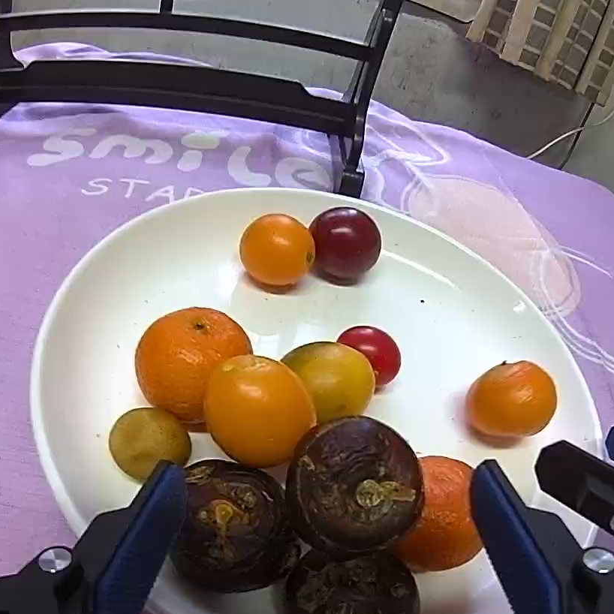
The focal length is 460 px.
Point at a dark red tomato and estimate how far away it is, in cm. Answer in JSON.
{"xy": [385, 348], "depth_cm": 20.4}
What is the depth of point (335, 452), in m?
0.127
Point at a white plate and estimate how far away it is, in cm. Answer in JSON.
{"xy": [455, 318], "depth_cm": 26.9}
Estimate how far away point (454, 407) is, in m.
0.224
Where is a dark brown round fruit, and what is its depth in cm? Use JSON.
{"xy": [356, 494], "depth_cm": 12.6}
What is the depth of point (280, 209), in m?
0.262
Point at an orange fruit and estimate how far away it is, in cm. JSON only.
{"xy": [260, 410], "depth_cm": 13.7}
